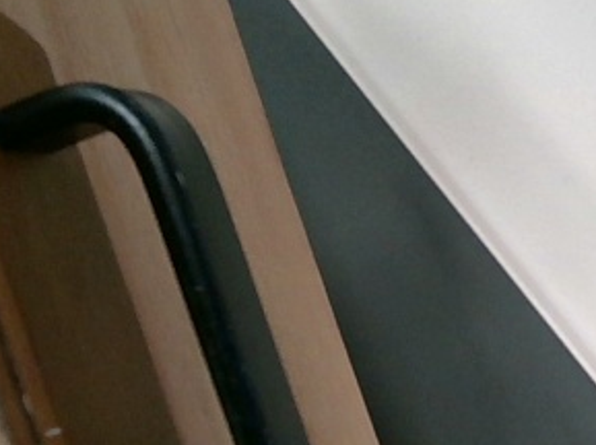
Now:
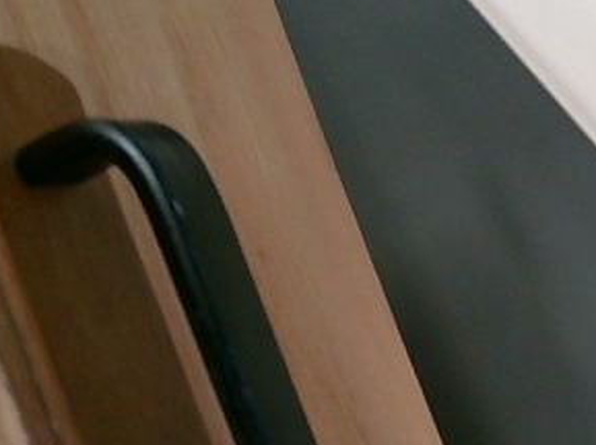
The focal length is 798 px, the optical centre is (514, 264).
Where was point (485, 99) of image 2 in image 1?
[336, 138]
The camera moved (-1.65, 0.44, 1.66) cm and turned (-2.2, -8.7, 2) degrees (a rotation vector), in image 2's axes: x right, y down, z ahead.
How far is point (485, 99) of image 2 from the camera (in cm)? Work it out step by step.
Match in image 1: (336, 138)
Lens distortion: small
With the camera's turn undone = (336, 138) rotated by (2.2, 8.7, -2) degrees = (454, 114)
Shift in x = 454 - 485 = -31 px
Pixels from centre = 454 - 514 = -60 px
Depth = (focal length * move right - pixels from centre * move ahead) / shift = (798 * (-1.65) - (-60) * 1.66) / (-31) = (-1316.7 - (-99.6)) / (-31) = -1217.1 / (-31) = 39.3 cm
